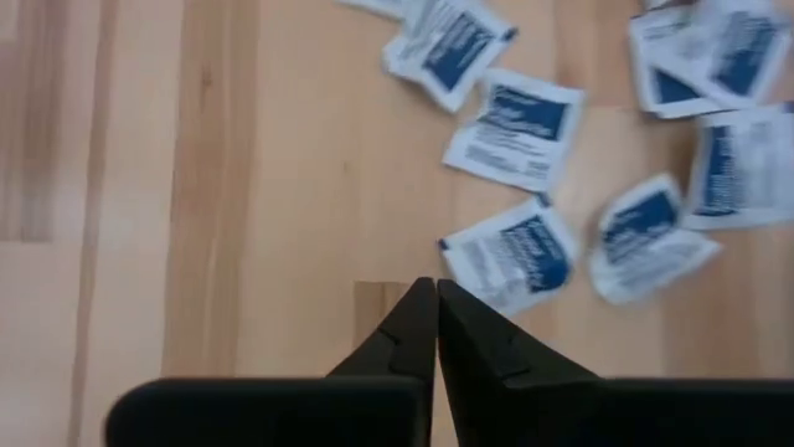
**What move in the plane at right angles to the fingers makes the tool tip face the packets at (511, 122) head-on, in millimetres?**
Roughly 40 millimetres to the right and 36 millimetres up.

**How much further along its pointing direction must the tool tip go to reach the level of the packets at (511, 122), in millimetres?**
86 millimetres from the fingertips.

